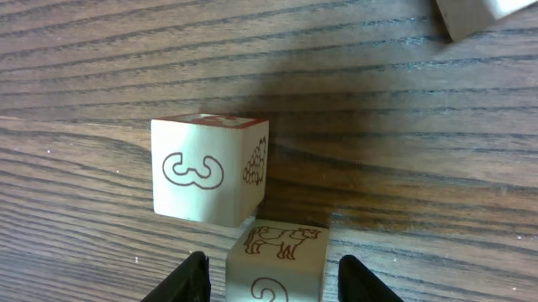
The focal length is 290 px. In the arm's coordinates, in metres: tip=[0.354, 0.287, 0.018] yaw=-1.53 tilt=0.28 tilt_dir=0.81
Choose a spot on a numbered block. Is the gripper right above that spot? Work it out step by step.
Numbered block: pixel (276, 257)
Where the gripper would land: (280, 269)
Gap right in the image ≈ -0.001 m
Gap up in the image ≈ 0.005 m
Image right, in the arm's axes = (cos(yaw), sin(yaw)) = (cos(-1.53), sin(-1.53)) = (0.041, -0.999)
Image up, in the arm's axes = (-sin(yaw), cos(yaw)) = (0.999, 0.041)
Move = gap right · image right + gap up · image up = -0.001 · (0.041, -0.999) + 0.005 · (0.999, 0.041) = (0.005, 0.001) m
Goal = tip + move = (0.354, 0.287) + (0.005, 0.001) = (0.359, 0.288) m
Distance to move = √(0.005² + 0.001²) = 0.005 m
Lined up (within 0.02 m)? 0.005 < 0.02, so yes
